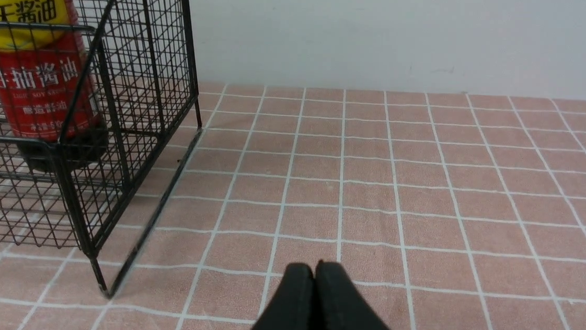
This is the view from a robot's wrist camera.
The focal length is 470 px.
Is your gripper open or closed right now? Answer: It looks closed
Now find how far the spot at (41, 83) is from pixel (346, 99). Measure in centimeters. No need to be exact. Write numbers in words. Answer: Thirty-three centimetres
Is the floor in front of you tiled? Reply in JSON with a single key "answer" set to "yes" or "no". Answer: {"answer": "yes"}
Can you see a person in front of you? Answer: No, nobody is visible
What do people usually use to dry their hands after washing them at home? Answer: A towel
